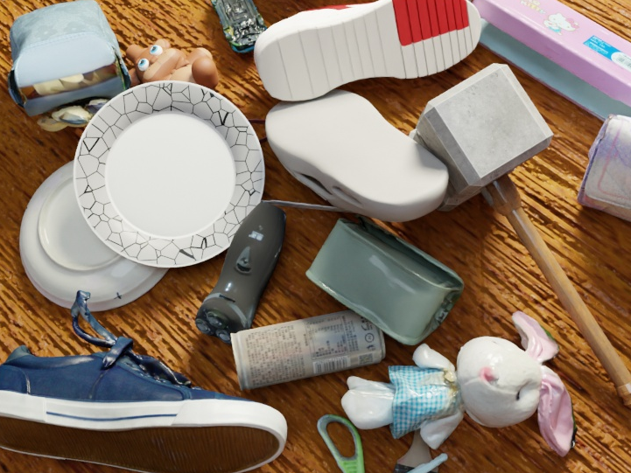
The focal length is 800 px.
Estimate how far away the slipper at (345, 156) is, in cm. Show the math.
Opposite edges: (282, 102), (422, 216)
Real size across the line of sight ≈ 17.4 cm
Size in pixels = √((422 - 282)² + (216 - 102)²) = 181 px
Distance = focal length × real size / size in pixels = 800 × 17.4 / 181 = 76.9 cm
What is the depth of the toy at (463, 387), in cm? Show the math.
Opposite edges: (341, 397), (572, 411)
Real size across the line of sight ≈ 19.6 cm
Size in pixels = √((572 - 341)² + (411 - 397)²) = 231 px
Distance = focal length × real size / size in pixels = 800 × 19.6 / 231 = 67.9 cm
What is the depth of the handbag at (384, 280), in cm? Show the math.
Opposite edges: (325, 241), (444, 319)
Real size across the line of sight ≈ 13.2 cm
Size in pixels = √((444 - 325)² + (319 - 241)²) = 142 px
Distance = focal length × real size / size in pixels = 800 × 13.2 / 142 = 74.4 cm
